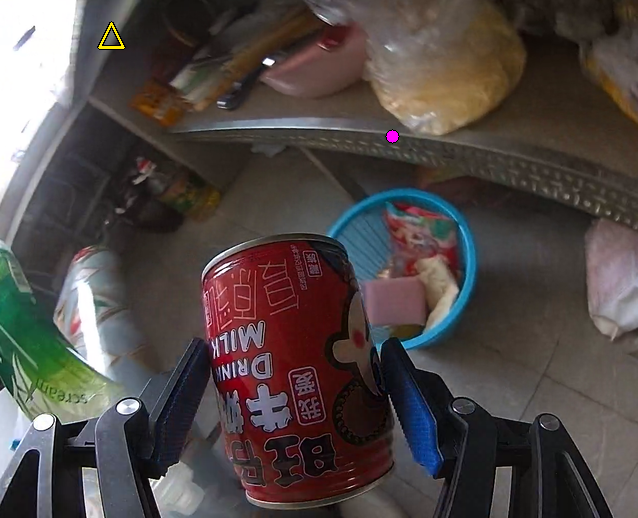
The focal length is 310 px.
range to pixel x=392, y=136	348 millimeters
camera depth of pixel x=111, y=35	286 millimeters
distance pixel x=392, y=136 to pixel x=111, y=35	420 millimeters
